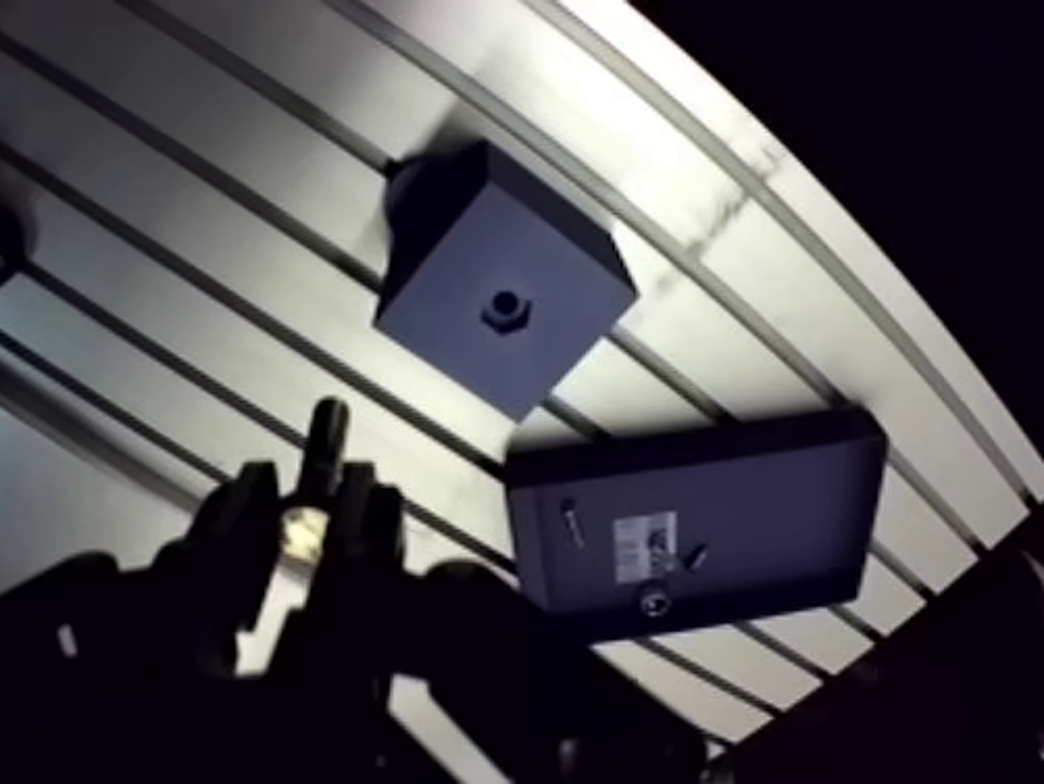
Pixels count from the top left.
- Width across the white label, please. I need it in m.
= 0.036
